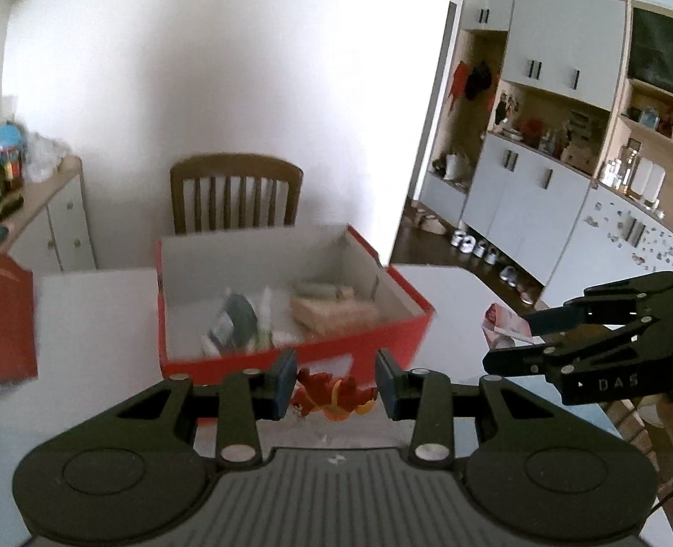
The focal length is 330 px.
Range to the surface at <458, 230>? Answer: 267.5 centimeters.
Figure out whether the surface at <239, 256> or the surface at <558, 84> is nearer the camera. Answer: The surface at <239, 256> is the nearer one.
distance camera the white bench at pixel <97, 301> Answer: Its depth is about 40.4 centimeters.
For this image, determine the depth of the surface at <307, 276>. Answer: About 51.4 centimeters from the camera.
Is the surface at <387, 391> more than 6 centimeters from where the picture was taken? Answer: yes
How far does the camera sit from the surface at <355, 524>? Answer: Estimated at 4.1 centimeters.
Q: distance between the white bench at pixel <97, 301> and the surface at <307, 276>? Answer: The distance is about 33.7 centimeters.
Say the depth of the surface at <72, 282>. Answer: 42.0 centimeters from the camera.
